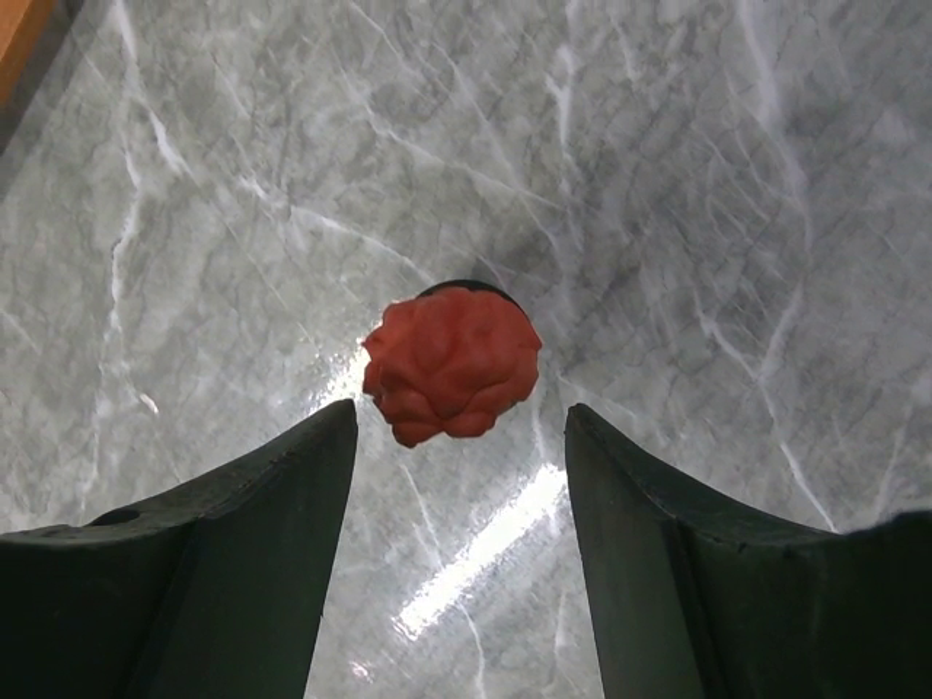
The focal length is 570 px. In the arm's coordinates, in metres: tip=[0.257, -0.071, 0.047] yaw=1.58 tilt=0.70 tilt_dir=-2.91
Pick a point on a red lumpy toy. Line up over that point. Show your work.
Red lumpy toy: pixel (452, 364)
Going straight down, the gripper lands at: (456, 418)
Gap right in the picture ≈ 0.002 m
Gap up in the picture ≈ 0.017 m
Picture right, in the arm's axes = (cos(yaw), sin(yaw)) = (cos(1.58), sin(1.58)) = (-0.009, 1.000)
Picture up, in the arm's axes = (-sin(yaw), cos(yaw)) = (-1.000, -0.009)
Move = gap right · picture right + gap up · picture up = 0.002 · (-0.009, 1.000) + 0.017 · (-1.000, -0.009) = (-0.017, 0.002) m
New position = tip + move = (0.257, -0.071) + (-0.017, 0.002) = (0.240, -0.069) m
Distance to move = √((-0.017)² + 0.002²) = 0.017 m
Already lined up (within 0.02 m)? 0.017 < 0.02, so yes
